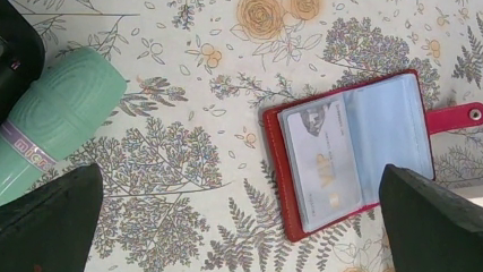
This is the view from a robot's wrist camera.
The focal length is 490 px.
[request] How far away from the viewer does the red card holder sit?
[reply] Looking through the camera, the red card holder is about 43.4 cm away.
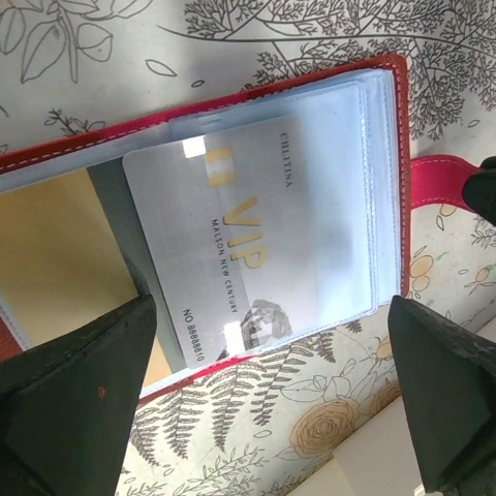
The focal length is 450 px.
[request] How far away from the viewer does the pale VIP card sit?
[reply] Looking through the camera, the pale VIP card is about 13.9 cm away.
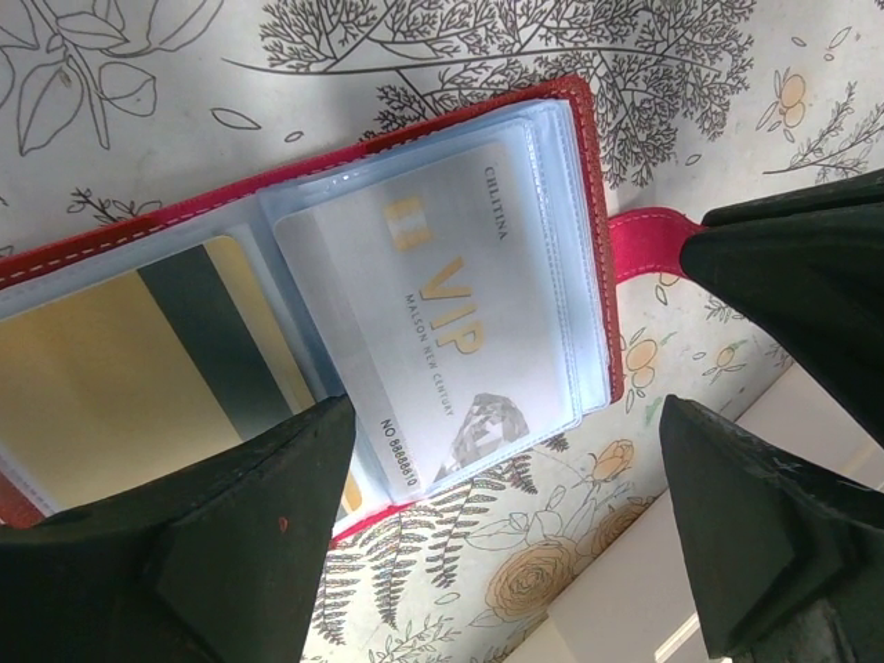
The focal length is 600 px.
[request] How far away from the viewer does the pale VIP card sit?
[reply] Looking through the camera, the pale VIP card is about 13.9 cm away.
